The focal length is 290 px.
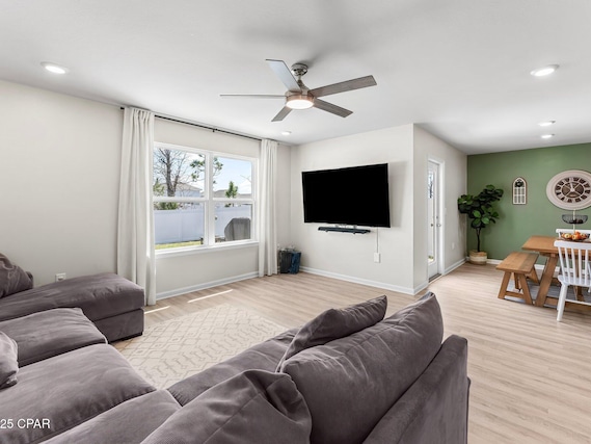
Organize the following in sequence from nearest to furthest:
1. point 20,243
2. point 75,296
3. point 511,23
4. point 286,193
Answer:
point 511,23, point 75,296, point 20,243, point 286,193

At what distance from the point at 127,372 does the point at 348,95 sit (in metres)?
3.00

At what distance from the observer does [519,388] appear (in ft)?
6.53

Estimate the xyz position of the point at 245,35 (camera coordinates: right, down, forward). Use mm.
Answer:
(-349, -1319, 2045)

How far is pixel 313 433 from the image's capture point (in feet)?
2.28

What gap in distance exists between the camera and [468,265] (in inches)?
237

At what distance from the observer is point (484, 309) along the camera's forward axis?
3493mm

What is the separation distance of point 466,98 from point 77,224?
4621 millimetres

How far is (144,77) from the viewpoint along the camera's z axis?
2.74 metres

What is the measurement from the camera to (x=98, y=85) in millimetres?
2967

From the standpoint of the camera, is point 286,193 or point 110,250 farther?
point 286,193

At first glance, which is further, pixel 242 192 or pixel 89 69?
pixel 242 192

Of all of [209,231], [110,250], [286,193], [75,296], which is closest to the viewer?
[75,296]

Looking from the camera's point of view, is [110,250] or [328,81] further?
[110,250]

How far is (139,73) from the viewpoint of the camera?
8.73 feet

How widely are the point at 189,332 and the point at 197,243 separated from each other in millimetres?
1789

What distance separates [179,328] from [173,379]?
939mm

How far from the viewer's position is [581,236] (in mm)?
3488

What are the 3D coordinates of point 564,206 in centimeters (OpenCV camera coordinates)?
(528, -30, 537)

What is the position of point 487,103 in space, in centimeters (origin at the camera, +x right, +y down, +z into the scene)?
(224, -138, 323)

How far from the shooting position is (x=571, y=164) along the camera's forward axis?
5269mm

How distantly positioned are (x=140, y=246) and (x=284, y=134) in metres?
2.73

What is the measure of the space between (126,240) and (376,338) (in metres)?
3.59
